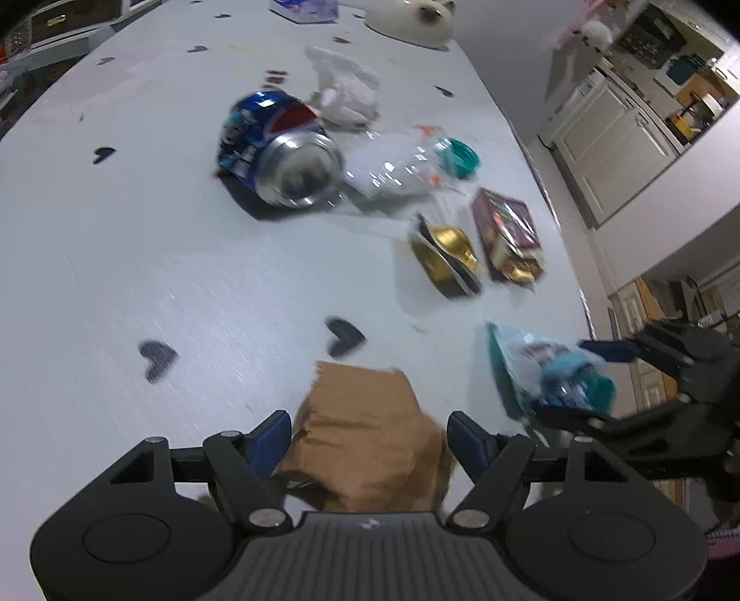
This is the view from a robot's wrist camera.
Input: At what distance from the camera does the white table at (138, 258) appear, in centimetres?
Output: About 19.1 cm from the camera.
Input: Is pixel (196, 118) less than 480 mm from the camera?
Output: Yes
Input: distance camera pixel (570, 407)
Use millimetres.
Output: 196 mm, roughly.
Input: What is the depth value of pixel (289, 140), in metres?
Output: Roughly 0.197 m from the viewpoint.
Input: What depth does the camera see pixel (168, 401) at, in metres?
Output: Somewhere near 0.168 m.
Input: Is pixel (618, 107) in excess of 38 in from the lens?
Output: Yes
